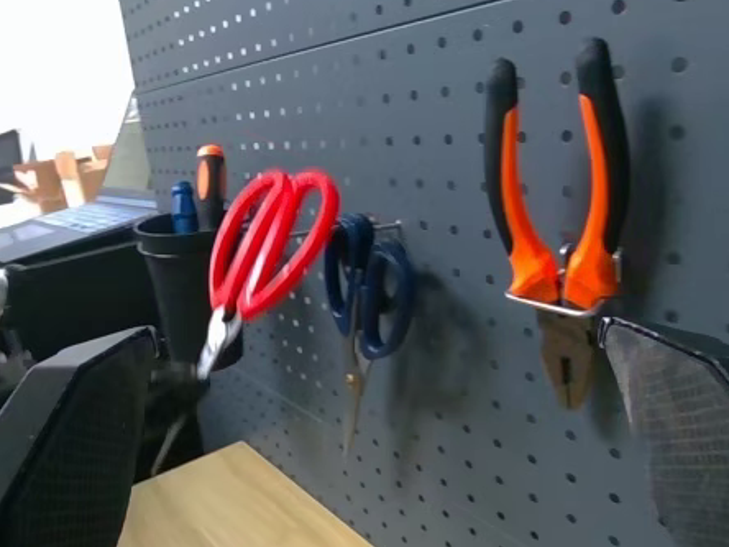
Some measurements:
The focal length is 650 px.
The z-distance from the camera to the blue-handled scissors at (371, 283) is 359 millimetres.
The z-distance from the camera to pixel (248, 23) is 462 millimetres.
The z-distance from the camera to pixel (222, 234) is 343 millimetres.
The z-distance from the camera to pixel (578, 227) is 285 millimetres.
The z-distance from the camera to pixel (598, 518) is 317 millimetres.
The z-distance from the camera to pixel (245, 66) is 485 millimetres.
